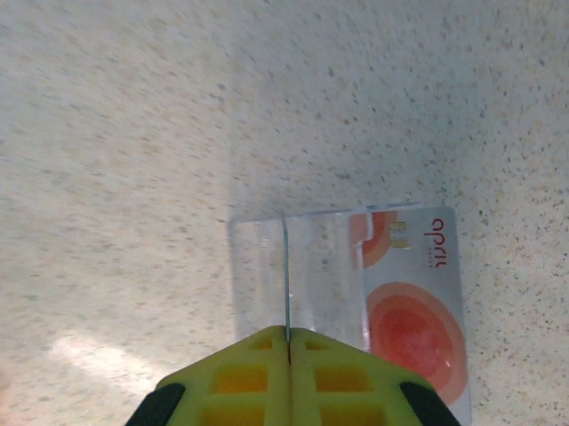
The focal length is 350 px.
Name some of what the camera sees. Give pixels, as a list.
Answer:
- pink-red card (413,319)

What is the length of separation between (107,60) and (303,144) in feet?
0.515

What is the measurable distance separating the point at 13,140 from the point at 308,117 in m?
0.218

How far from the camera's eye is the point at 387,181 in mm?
243

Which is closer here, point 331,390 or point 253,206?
point 331,390

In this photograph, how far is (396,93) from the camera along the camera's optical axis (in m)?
0.243

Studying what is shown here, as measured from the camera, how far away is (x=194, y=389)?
0.203 ft

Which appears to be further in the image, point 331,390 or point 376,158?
point 376,158

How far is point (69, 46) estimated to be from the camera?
0.254 m

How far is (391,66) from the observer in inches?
9.60

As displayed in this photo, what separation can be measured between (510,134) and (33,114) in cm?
34.4

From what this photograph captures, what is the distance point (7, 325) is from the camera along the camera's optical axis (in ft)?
0.832

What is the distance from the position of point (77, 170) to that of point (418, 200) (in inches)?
9.67

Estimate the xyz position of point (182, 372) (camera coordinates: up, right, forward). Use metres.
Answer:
(-0.031, -0.020, 0.068)

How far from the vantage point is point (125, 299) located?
0.250 metres

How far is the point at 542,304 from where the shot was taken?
238mm

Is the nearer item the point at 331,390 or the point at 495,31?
the point at 331,390

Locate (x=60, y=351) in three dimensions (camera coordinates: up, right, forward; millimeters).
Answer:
(-99, -164, 252)
